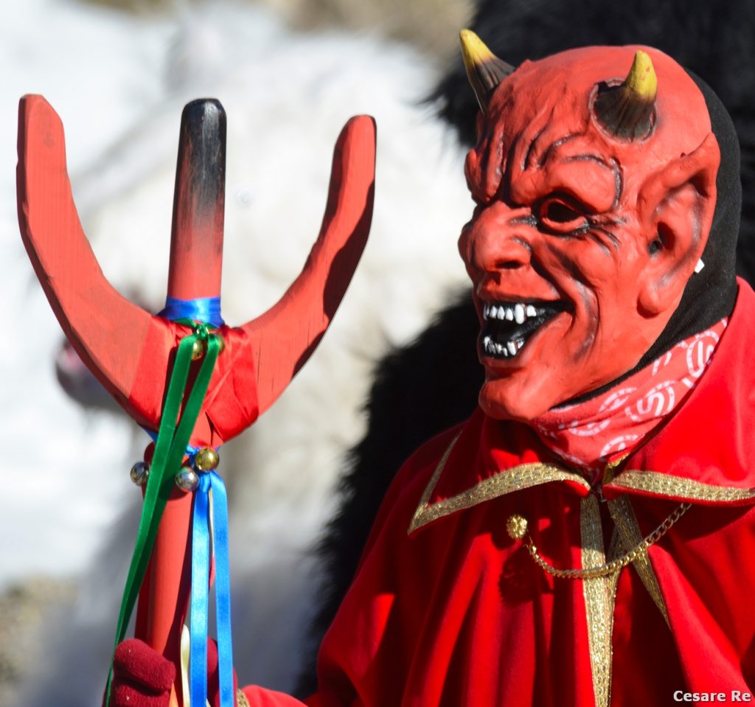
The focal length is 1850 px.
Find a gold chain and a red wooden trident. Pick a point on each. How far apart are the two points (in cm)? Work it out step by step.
Gold chain: pixel (600, 570), depth ~ 131.7 cm
Red wooden trident: pixel (189, 277), depth ~ 129.5 cm
Difference across the image ~ 35.7 cm
Depth difference = 131.7 - 129.5 = 2.2 cm
Distance = sqrt(difference across the image**2 + depth difference**2) = sqrt(35.7**2 + 2.2**2) = 35.8 cm
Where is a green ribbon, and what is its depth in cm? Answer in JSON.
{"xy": [165, 461], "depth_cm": 128.3}
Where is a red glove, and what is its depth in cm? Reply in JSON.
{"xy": [154, 676], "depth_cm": 127.6}
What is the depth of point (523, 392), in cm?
128.2
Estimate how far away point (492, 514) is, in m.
1.388
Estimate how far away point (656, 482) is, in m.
1.278
